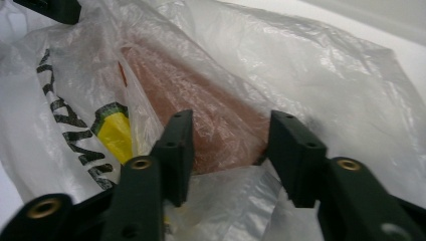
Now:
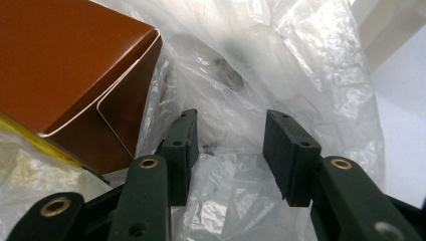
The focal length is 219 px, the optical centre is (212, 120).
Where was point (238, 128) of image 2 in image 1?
hidden
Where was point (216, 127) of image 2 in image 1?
hidden
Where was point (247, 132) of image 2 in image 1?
hidden
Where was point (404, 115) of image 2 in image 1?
out of view
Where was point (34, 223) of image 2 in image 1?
on the gripper
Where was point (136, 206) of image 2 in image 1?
on the gripper
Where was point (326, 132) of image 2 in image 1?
hidden
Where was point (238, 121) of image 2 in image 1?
hidden
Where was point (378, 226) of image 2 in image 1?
on the gripper
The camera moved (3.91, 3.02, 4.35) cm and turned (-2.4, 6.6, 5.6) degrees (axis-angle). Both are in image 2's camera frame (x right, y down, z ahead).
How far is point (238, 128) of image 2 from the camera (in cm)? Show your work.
Same point in image 1: hidden, so can't triangulate
Estimated depth ≈ 10.1 cm
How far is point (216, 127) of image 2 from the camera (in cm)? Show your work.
Same point in image 1: hidden, so can't triangulate
Estimated depth ≈ 10.2 cm
